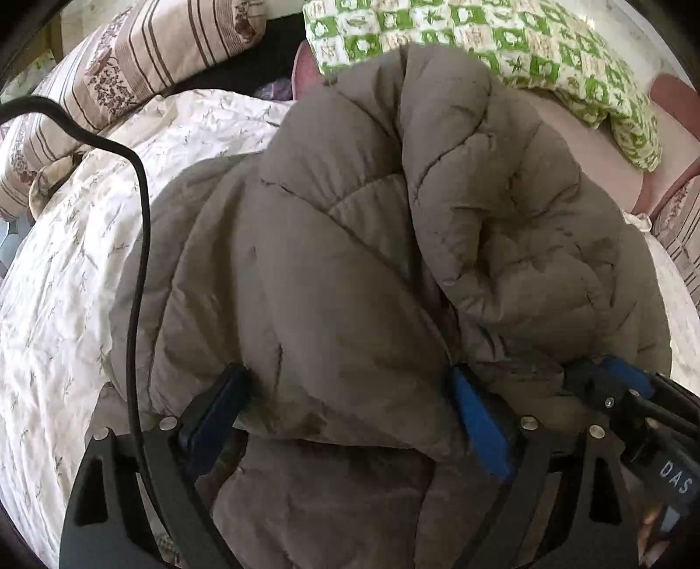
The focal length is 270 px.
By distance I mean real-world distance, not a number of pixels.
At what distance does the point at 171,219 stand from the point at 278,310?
0.325ft

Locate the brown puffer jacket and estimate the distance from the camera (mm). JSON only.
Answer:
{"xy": [393, 241], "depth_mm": 92}

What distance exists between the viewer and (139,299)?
0.337 ft

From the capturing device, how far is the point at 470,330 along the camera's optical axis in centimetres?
9.6

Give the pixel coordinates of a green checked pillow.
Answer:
(502, 39)

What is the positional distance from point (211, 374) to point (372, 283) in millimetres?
75

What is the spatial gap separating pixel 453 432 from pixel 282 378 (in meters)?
0.07

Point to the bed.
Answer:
[65,262]

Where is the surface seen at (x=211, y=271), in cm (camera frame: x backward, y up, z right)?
(-11.2, 1.0, -6.3)

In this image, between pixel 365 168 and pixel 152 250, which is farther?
pixel 152 250

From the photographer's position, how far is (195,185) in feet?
0.47

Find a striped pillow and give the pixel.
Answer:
(145, 52)

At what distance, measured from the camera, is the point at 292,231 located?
0.10 metres

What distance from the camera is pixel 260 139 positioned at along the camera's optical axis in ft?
0.93

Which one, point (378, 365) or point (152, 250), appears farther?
point (152, 250)

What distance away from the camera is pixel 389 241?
0.09 meters

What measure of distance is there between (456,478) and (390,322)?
0.09 meters

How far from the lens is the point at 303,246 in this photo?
9.3 cm

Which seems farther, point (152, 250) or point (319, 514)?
point (152, 250)

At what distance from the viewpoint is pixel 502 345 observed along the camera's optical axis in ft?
0.30

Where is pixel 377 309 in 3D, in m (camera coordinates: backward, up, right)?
(-0.087, -0.005, 0.009)

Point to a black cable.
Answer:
(146, 245)
